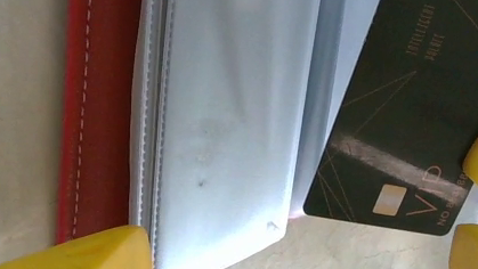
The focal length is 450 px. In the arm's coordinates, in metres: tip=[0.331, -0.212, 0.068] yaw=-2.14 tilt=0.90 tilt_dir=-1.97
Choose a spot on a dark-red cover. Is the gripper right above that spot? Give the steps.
Dark-red cover: pixel (110, 67)
Where the gripper would land: (190, 192)
Error right in the picture ≈ -0.013 m
Error up in the picture ≈ 0.035 m
Picture right, in the arm's axes = (cos(yaw), sin(yaw)) = (cos(-2.14), sin(-2.14)) = (-0.539, -0.842)
Picture up, in the arm's axes = (-sin(yaw), cos(yaw)) = (0.842, -0.539)
Move = error right × picture right + error up × picture up = -0.013 × (-0.539, -0.842) + 0.035 × (0.842, -0.539) = (0.036, -0.008) m
Goal = tip + move = (0.331, -0.212) + (0.036, -0.008) = (0.367, -0.220) m
Distance to move = √(0.036² + (-0.008)²) = 0.037 m
Lined up (within 0.02 m)? 0.037 ≥ 0.02, so no
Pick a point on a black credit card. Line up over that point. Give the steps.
Black credit card: pixel (428, 91)
Where the gripper would land: (190, 192)
Error right in the picture ≈ 0.060 m
Error up in the picture ≈ 0.018 m
Picture right, in the arm's axes = (cos(yaw), sin(yaw)) = (cos(-2.14), sin(-2.14)) = (-0.539, -0.842)
Picture up, in the arm's axes = (-sin(yaw), cos(yaw)) = (0.842, -0.539)
Move = error right × picture right + error up × picture up = 0.060 × (-0.539, -0.842) + 0.018 × (0.842, -0.539) = (-0.017, -0.060) m
Goal = tip + move = (0.331, -0.212) + (-0.017, -0.060) = (0.314, -0.272) m
Distance to move = √((-0.017)² + (-0.060)²) = 0.062 m
Lined up to begin with (within 0.02 m)? 0.062 ≥ 0.02, so no
